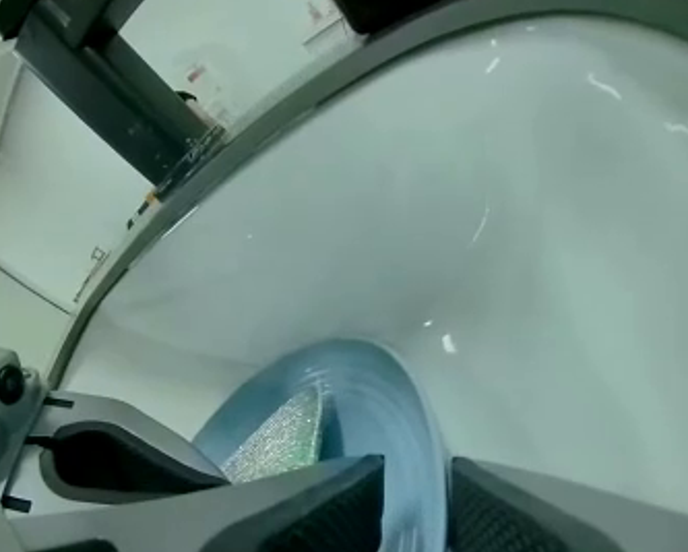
### For this image, determine the depth of the surface at (389, 114). No need to be exact.
13 cm.

### the camera and the surface at (166, 98) less than 13 cm apart? Yes or no?
No.

### Which has the larger distance to the camera, the surface at (143, 340) or the surface at (331, 83)?
The surface at (143, 340) is more distant.

